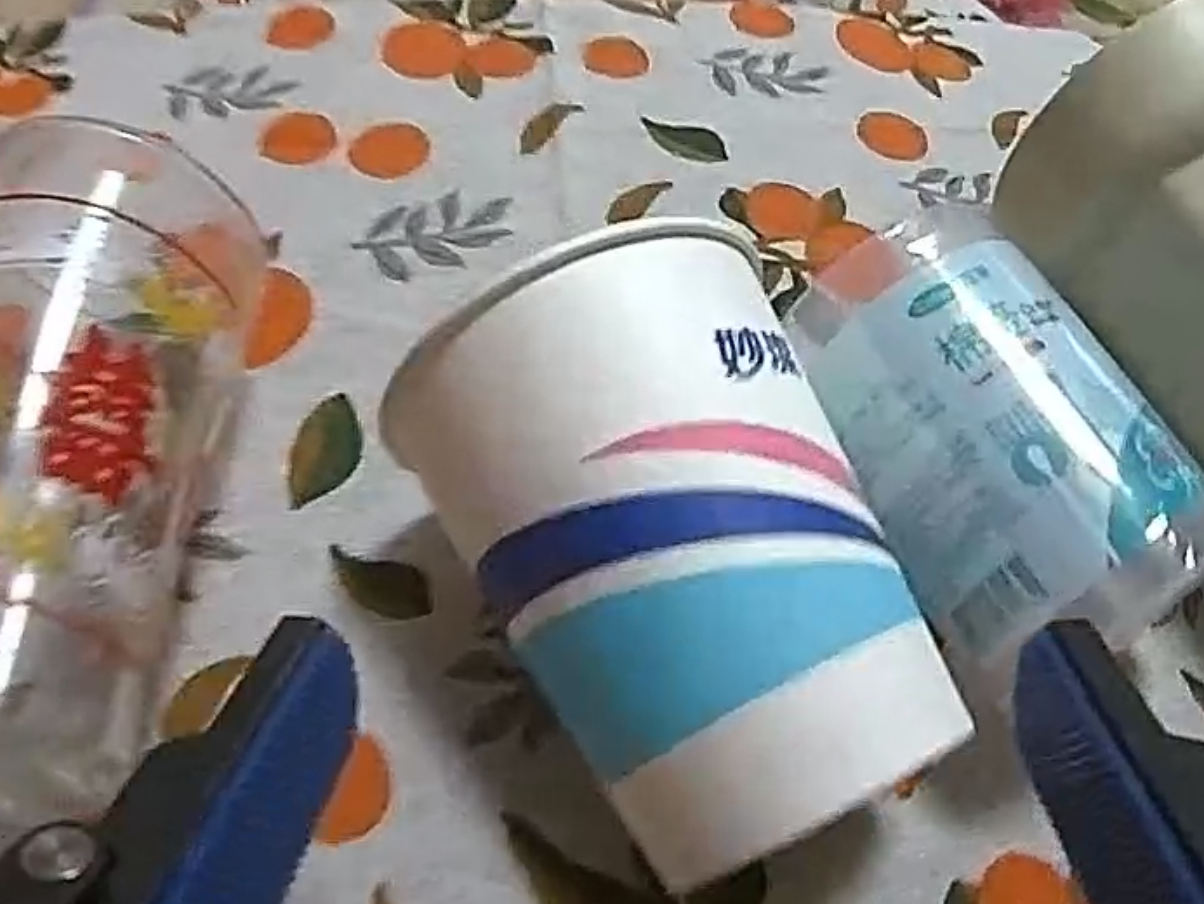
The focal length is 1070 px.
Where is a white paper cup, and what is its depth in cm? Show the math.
Location: (617, 440)
Endpoints: (521, 267), (849, 810)
Size in pixels = sqrt((849 - 521)^2 + (810 - 267)^2) = 634 px
True size: about 8.6 cm
Depth = focal length * true size / size in pixels = 1070 * 8.6 / 634 = 14.5 cm
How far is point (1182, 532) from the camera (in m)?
0.154
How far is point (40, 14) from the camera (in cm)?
62.4
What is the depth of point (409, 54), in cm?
28.2
